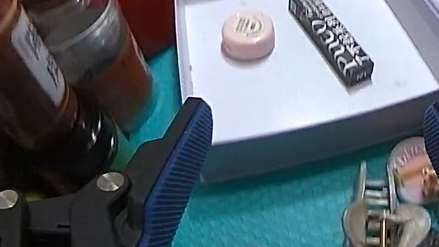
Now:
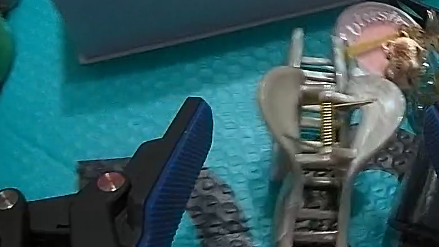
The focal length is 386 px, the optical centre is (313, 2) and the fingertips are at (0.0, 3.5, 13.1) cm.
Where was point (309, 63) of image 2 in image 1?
[370, 185]
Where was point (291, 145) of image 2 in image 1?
[361, 246]
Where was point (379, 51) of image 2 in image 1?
[419, 174]
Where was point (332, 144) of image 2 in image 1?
[385, 245]
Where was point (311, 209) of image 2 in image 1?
out of view
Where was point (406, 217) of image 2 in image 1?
out of view
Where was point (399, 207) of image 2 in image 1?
out of view
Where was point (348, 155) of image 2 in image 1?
out of view
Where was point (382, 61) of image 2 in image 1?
[421, 183]
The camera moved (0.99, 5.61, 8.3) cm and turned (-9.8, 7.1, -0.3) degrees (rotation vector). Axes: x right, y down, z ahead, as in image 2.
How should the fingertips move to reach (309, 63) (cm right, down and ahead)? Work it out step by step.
In image 1: (370, 185)
Lens distortion: too large to triangulate
Depth ≈ 19.4 cm
Right of the camera = (x − centre x) × depth ÷ focal length = (309 − 313) × 19.4 ÷ 386 = -0.2 cm
Down from the camera = (y − centre y) × depth ÷ focal length = (63 − 2) × 19.4 ÷ 386 = 3.1 cm
Offset = (right, down, depth) − fingertips = (-0.2, 3.1, 19.4) − (0.0, 3.5, 13.1) = (-0.2, -0.4, 6.3) cm
Between the fingers? no
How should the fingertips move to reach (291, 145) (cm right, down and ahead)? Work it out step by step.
In image 1: (361, 246)
Lens distortion: too large to triangulate
Depth ≈ 12.3 cm
Right of the camera ≈ -0.7 cm
Down from the camera ≈ 4.8 cm
Offset = (right, down, depth) − fingertips = (-0.7, 4.8, 12.3) − (0.0, 3.5, 13.1) = (-0.7, 1.3, -0.8) cm
Between the fingers? maybe
